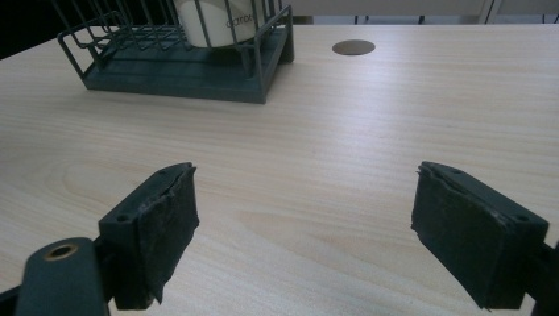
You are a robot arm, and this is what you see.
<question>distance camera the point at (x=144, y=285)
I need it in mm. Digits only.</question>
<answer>66</answer>
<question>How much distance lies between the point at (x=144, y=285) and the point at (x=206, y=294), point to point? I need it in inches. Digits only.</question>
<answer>3.1</answer>
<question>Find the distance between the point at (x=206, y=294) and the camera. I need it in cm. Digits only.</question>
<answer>13.7</answer>
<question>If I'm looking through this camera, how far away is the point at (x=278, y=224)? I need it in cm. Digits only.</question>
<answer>16.3</answer>
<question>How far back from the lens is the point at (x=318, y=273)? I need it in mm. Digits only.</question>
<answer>139</answer>
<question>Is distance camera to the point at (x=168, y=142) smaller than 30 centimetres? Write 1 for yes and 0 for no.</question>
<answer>1</answer>
